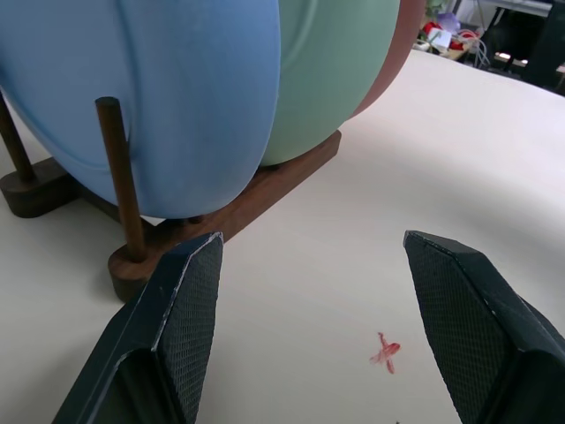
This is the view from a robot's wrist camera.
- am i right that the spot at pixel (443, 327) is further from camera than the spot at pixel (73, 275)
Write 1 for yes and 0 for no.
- 0
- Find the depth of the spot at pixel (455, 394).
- Approx. 3.0 inches
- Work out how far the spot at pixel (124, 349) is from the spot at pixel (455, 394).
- Approx. 2.7 inches
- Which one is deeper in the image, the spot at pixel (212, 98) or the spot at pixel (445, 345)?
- The spot at pixel (212, 98)
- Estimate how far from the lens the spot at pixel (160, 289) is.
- Approx. 2.7 inches
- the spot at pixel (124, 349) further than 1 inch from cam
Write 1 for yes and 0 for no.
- 1
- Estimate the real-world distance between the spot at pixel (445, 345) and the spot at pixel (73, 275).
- Approx. 6.7 inches
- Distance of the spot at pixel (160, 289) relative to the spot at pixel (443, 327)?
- Approx. 2.5 inches
